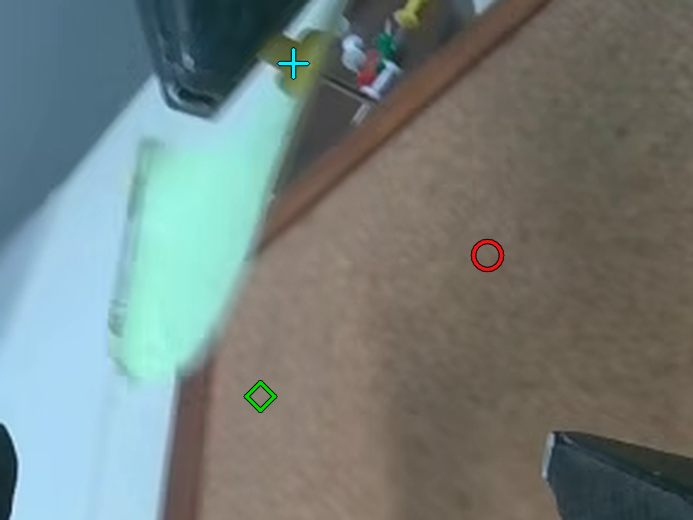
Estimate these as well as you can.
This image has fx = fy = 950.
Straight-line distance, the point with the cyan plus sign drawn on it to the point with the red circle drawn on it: 4.6 inches.
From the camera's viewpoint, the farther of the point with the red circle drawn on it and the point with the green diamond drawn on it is the point with the green diamond drawn on it.
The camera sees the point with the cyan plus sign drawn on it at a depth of 4.4 inches.
